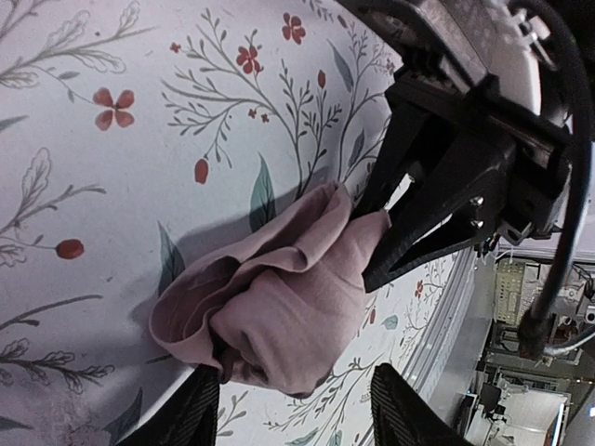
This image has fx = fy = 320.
Q1. Between the spot at (192,16) and the spot at (332,32), which is at greater depth?
A1. The spot at (332,32)

Q2. Between the spot at (257,298) and the spot at (280,140), which is at greater depth?
A2. The spot at (280,140)

Q3. Between the spot at (410,327) and the spot at (129,238), which is at greater depth?
A3. The spot at (410,327)

Q4. Estimate depth: the spot at (257,48). Use inches.
A4. 4.6 inches

Q5. Estimate, in the real 3D scene, the distance from the spot at (192,16) to the spot at (129,238). Use inches.
A5. 3.1 inches

